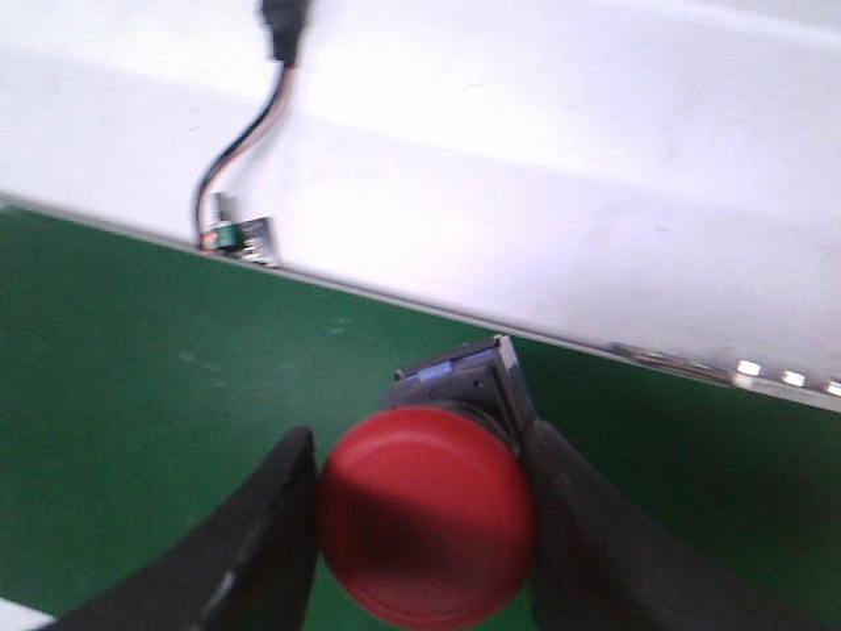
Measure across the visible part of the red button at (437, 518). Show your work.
Actual size ≈ 3.3 cm
Edge pixels: (318, 518), (534, 518)
Size in pixels = 534 - 318 = 216 px
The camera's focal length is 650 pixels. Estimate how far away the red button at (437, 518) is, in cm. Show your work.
Distance from the camera = focal length × actual size / size in pixels = 650 × 3.3 / 216 = 9.9 cm
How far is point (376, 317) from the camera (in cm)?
23.2
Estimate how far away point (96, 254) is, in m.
0.249
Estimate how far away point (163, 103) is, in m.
0.319
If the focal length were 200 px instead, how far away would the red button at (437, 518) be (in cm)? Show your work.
Distance from the camera = focal length × actual size / size in pixels = 200 × 3.3 / 216 = 3.1 cm
